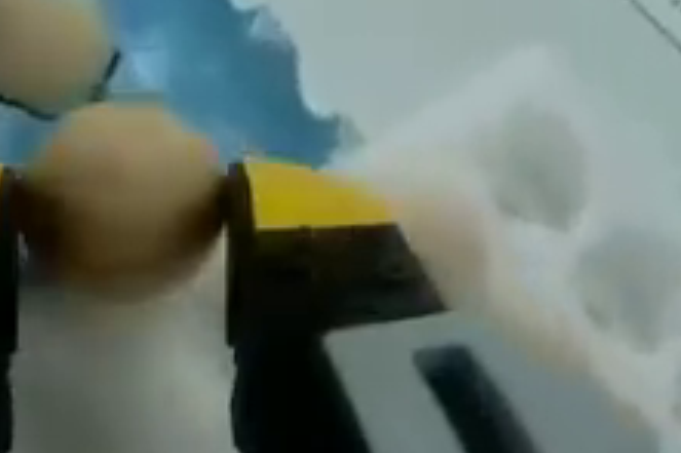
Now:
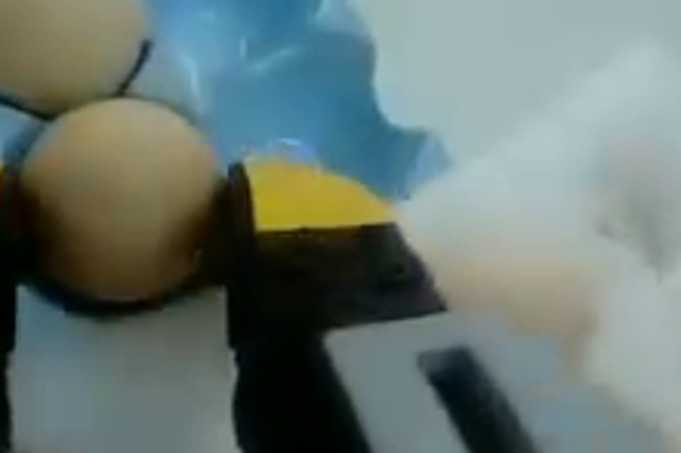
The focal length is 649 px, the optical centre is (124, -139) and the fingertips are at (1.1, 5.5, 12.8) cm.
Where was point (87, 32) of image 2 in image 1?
[69, 48]
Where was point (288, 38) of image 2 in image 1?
[227, 49]
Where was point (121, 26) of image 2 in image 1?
[96, 43]
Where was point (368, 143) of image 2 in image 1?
[295, 128]
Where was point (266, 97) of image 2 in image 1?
[214, 96]
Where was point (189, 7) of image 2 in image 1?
[145, 27]
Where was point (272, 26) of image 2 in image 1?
[214, 40]
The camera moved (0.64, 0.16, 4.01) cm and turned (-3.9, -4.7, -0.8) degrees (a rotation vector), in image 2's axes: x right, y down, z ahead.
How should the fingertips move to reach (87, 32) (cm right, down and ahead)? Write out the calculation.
Same point in image 1: (69, 48)
Lens distortion: small
Without the rotation = (69, 48) rotated by (3.9, 4.7, 0.8) degrees = (121, 0)
Parallax in x = 121 − 87 = 34 px
Pixels from centre = 121 − 124 = -3 px
Depth = (focal length × move right − pixels from centre × move ahead) / parallax = (649 × 0.64 − (-3) × 4.01) / 34 = (415.36 − (-12.03)) / 34 = 427.39 / 34 = 12.6 cm
Right of the camera = (x − centre x) × depth / focal length = (87 − 124) × 12.6 / 649 = -0.7 cm
Down from the camera = (y − centre y) × depth / focal length = (32 − (-139)) × 12.6 / 649 = 3.3 cm
From the fingertips = (right, down, depth) − fingertips = (-0.7, 3.3, 12.6) − (1.1, 5.5, 12.8) = (-1.8, -2.2, -0.2) cm
If I closed now, would that point be between the fingertips? no
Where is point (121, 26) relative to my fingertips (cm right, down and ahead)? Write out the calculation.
Same point in image 1: (96, 43)
Lens distortion: small
Without the rotation = (96, 43) rotated by (3.9, 4.7, 0.8) degrees = (147, -4)
Parallax in y = -4 − 26 = -30 px
Pixels from centre = -4 − (-139) = 135 px
Depth = (focal length × move down − pixels from centre × move ahead) / parallax = (649 × 0.16 − 135 × 4.01) / (-30) = (103.84 − 541.35) / (-30) = -437.51 / (-30) = 14.6 cm
Right of the camera = (x − centre x) × depth / focal length = (121 − 124) × 14.6 / 649 = -0.1 cm
Down from the camera = (y − centre y) × depth / focal length = (26 − (-139)) × 14.6 / 649 = 3.7 cm
From the fingertips = (right, down, depth) − fingertips = (-0.1, 3.7, 14.6) − (1.1, 5.5, 12.8) = (-1.2, -1.8, 1.8) cm
If I closed now, would that point be between the fingertips? no
